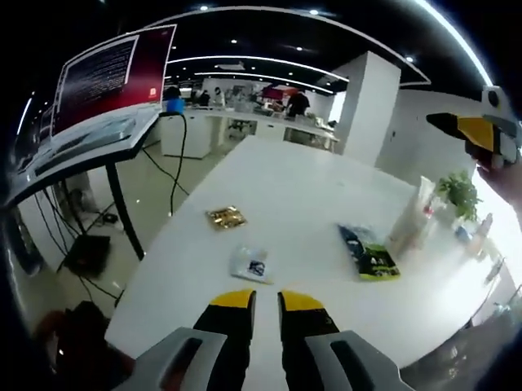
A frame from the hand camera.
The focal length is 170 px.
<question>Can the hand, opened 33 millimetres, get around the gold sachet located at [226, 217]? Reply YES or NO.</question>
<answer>NO</answer>
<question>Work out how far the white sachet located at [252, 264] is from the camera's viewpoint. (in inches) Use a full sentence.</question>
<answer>The depth of the white sachet located at [252, 264] is 9.8 inches.</answer>
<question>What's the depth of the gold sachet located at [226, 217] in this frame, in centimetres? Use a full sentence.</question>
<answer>From where the picture was taken, the gold sachet located at [226, 217] is about 32.0 centimetres away.</answer>
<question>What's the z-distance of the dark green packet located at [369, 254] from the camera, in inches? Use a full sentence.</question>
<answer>The dark green packet located at [369, 254] has a depth from the camera of 11.8 inches.</answer>
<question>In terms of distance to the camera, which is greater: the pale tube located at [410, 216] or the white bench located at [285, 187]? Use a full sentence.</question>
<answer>Seen from the camera, of the pale tube located at [410, 216] and the white bench located at [285, 187] the further one is the white bench.</answer>
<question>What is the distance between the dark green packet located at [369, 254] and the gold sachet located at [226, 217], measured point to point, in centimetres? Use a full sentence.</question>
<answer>The straight-line distance between the dark green packet located at [369, 254] and the gold sachet located at [226, 217] is 29.3 centimetres.</answer>
